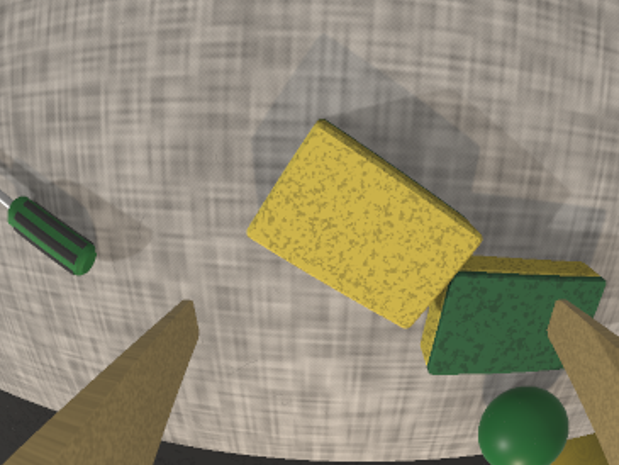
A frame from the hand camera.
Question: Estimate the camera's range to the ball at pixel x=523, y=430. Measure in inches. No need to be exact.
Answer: ~8 inches.

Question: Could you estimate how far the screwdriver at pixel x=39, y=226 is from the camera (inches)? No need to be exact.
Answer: ~8 inches.

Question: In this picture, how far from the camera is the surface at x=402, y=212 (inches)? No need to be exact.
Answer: ~7 inches.

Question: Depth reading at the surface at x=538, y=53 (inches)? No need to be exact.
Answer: ~7 inches.

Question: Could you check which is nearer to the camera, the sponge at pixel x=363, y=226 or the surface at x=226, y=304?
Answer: The sponge at pixel x=363, y=226.

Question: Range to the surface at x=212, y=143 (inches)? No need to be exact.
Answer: ~8 inches.

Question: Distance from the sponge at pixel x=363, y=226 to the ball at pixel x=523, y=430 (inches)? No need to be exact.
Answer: ~7 inches.

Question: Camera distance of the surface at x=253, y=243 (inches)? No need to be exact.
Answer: ~9 inches.

